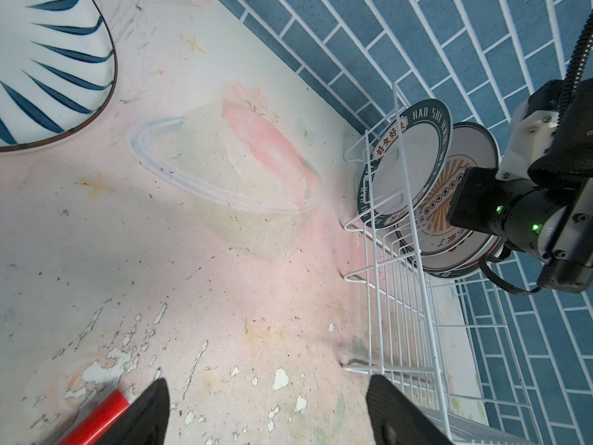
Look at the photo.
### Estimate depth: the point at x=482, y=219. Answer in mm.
291 mm

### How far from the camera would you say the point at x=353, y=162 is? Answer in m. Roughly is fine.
0.52 m

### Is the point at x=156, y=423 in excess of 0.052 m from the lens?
yes

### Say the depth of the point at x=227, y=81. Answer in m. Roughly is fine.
0.33 m

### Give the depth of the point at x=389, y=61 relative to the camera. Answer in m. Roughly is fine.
0.49 m

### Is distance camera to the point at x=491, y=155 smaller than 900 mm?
yes

